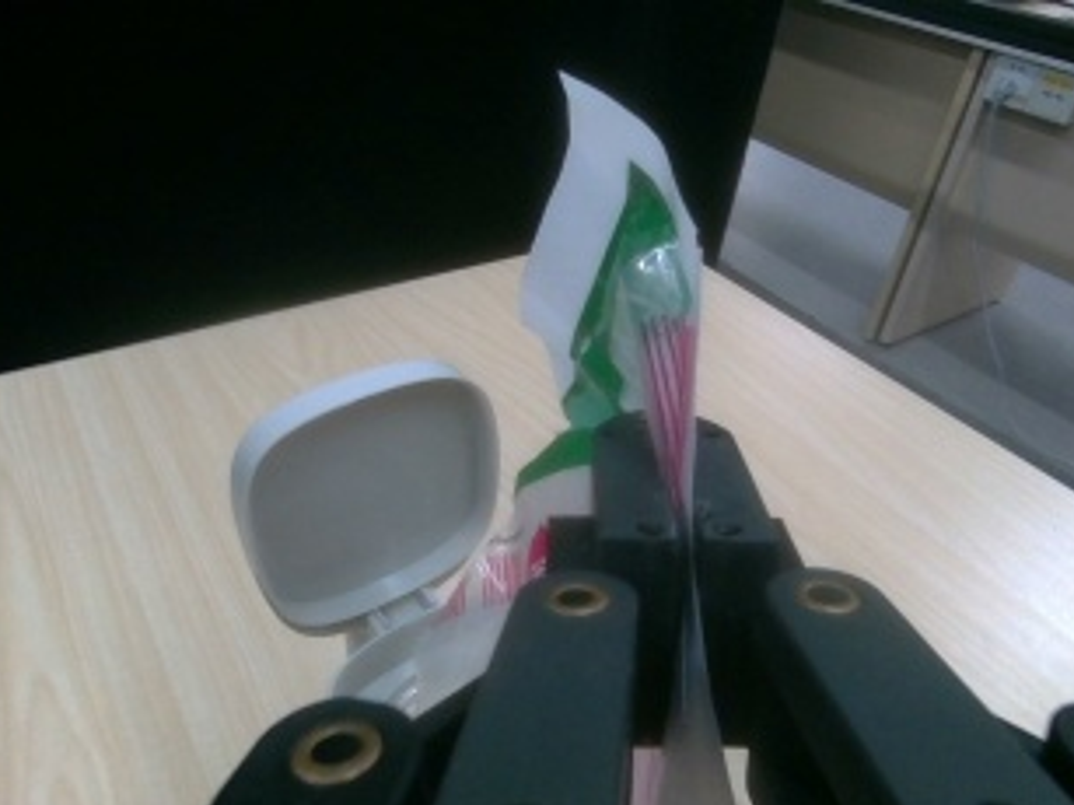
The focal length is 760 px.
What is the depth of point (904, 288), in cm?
167.6
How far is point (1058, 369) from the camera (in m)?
1.86
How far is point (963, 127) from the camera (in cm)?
145.8
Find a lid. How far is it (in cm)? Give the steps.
Position in the image: (365, 463)
Edge pixels: (245, 542), (496, 434)
Span in pixels = √((496 - 245)² + (542 - 434)²) = 273 px
Actual span ≈ 7.4 cm
Depth = focal length × actual span / span in pixels = 760 × 7.4 / 273 = 20.6 cm
